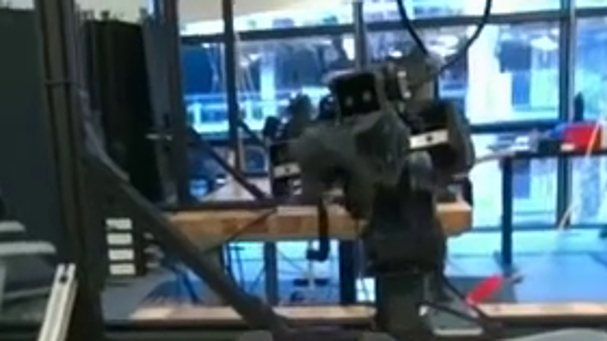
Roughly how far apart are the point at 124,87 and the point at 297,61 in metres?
2.171

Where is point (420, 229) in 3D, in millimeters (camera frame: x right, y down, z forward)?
(118, 62, 727)

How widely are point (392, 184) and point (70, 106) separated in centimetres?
37.5

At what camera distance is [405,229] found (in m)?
0.726

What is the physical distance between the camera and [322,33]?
191.62 inches

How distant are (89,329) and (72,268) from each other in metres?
0.074

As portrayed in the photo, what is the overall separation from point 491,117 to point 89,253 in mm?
4442

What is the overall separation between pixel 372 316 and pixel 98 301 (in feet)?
1.069

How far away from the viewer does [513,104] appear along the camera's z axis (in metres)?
4.920

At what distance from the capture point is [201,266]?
2.541ft

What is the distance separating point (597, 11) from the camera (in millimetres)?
4855

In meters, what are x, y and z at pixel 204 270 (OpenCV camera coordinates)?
(-0.112, 0.112, 0.774)

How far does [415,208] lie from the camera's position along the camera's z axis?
71.6 centimetres

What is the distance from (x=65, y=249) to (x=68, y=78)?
188 mm

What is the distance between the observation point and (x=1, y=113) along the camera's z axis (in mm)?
3524

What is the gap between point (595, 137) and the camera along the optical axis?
4.482 m

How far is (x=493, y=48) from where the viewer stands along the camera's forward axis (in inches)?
194.90

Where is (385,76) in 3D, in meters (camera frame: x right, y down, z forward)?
(0.071, -0.081, 0.636)
